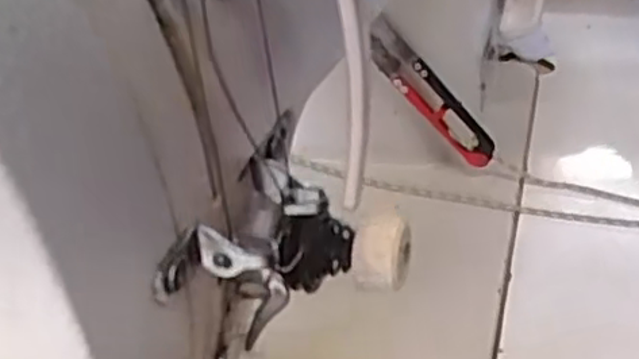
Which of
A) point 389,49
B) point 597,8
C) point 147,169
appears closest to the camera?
point 147,169

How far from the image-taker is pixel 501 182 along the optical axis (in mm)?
447

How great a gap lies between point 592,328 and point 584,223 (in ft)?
0.248

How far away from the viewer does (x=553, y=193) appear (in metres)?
0.426

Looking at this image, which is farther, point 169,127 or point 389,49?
point 389,49

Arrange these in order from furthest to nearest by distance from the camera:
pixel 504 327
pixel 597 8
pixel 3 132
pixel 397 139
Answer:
pixel 597 8, pixel 397 139, pixel 504 327, pixel 3 132

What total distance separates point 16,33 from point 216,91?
0.176 ft

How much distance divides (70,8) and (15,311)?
0.050 meters

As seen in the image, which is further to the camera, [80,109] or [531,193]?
[531,193]

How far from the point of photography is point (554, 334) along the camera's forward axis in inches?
13.63

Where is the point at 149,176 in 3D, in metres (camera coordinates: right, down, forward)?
(-0.031, -0.001, 0.157)

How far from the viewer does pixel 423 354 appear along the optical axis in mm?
341

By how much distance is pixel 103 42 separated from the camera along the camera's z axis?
0.480 ft

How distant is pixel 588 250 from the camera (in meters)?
0.388

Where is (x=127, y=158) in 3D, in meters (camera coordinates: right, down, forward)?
(-0.033, -0.004, 0.152)

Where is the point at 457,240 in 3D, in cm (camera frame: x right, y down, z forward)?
(7.0, 3.1, 40.8)

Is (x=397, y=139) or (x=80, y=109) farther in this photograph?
(x=397, y=139)

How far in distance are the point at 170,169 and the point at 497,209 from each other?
28.8cm

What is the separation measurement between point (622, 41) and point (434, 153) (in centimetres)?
22.0

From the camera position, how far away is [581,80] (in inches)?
20.80

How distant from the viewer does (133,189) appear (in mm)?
154

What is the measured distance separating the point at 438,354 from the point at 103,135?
0.228m

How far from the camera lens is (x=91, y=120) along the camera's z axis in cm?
14.4
